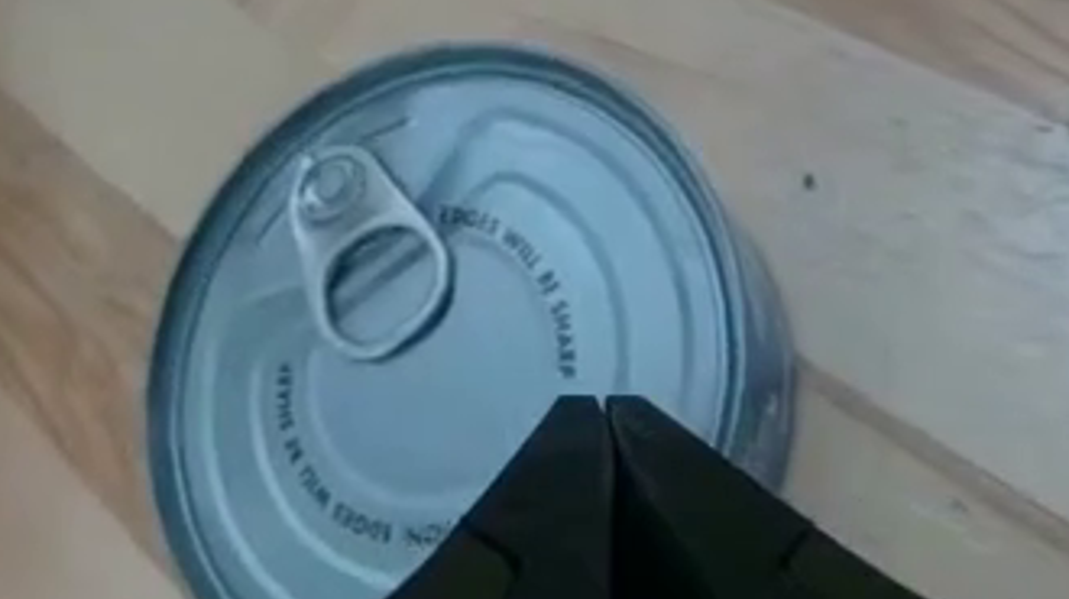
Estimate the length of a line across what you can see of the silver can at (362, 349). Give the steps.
True size ≈ 7.9 cm
Edge pixels: (149, 425), (726, 221)
Apparent size = sqrt((726 - 149)^2 + (425 - 221)^2) = 612 px
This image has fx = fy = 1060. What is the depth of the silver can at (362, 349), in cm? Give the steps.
Distance = focal length * true size / apparent size = 1060 * 7.9 / 612 = 13.7 cm
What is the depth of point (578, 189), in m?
0.129
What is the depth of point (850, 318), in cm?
14.3
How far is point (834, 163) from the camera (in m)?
0.149
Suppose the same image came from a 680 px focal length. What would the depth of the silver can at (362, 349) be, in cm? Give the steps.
Distance = focal length * true size / apparent size = 680 * 7.9 / 612 = 8.8 cm
